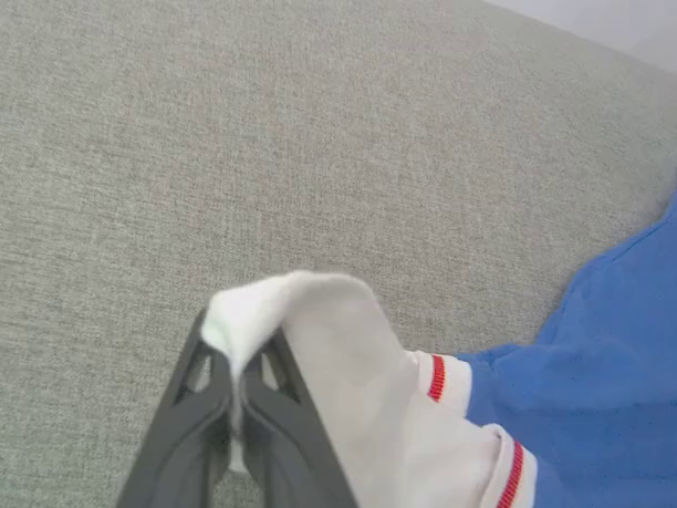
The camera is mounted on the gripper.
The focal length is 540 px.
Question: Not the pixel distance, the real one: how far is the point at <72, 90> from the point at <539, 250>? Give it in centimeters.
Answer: Close to 20.9 centimeters.

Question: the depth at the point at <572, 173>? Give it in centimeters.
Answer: Estimated at 30.2 centimeters.

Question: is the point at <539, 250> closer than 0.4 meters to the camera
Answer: Yep

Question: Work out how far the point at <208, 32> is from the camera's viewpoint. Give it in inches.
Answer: About 10.2 inches from the camera.

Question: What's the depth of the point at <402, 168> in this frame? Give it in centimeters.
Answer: 25.1 centimeters or so.

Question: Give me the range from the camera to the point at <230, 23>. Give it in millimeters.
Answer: The depth is 269 millimeters.

